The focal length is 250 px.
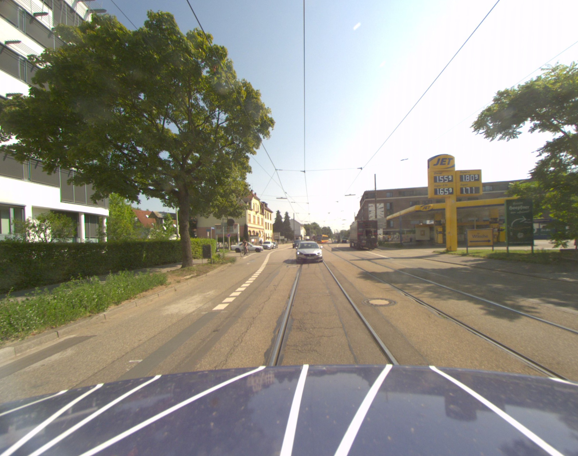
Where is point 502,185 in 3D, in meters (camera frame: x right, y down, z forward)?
(64.22, -12.69, 70.08)

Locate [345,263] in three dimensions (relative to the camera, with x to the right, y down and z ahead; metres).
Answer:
(3.72, 2.32, 15.49)

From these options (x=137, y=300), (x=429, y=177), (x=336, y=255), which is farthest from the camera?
(x=336, y=255)

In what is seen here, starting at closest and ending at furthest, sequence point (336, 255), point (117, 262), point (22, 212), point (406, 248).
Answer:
point (117, 262)
point (22, 212)
point (336, 255)
point (406, 248)

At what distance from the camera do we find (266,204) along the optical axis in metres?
80.5

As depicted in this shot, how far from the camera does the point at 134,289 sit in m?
7.32

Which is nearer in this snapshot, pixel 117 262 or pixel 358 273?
pixel 358 273

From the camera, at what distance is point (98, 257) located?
11776mm

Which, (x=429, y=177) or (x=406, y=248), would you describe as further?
(x=406, y=248)

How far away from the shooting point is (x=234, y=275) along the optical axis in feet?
40.6

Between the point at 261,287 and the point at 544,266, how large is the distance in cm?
1254

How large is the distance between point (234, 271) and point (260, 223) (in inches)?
2207

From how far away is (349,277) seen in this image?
10058mm

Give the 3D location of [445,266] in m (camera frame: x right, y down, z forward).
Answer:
(8.50, 2.08, 12.62)

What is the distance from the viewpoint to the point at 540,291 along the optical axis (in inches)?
253

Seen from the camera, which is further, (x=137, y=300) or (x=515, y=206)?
(x=515, y=206)

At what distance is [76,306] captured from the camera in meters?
5.42

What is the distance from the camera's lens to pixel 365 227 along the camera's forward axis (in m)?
30.7

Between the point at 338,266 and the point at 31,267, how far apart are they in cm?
1270

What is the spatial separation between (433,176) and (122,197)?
20467mm

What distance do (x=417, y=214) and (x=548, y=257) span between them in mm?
26075

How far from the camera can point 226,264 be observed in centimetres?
1671

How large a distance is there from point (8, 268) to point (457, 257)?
22202 millimetres
